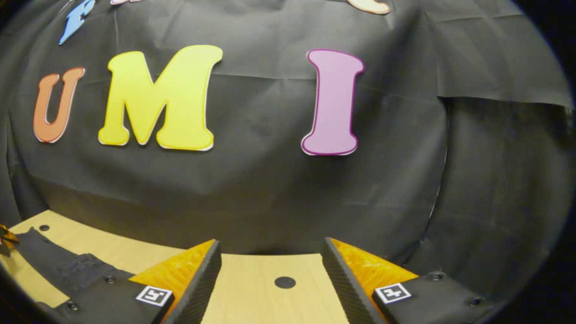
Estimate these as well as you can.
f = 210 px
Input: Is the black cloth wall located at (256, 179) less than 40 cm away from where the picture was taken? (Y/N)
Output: N
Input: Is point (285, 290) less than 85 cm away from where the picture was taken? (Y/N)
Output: Y
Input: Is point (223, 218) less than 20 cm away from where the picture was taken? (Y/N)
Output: N
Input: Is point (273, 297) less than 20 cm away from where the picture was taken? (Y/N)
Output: N
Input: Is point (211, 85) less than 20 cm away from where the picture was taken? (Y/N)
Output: N
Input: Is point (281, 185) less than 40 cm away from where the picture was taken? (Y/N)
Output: N
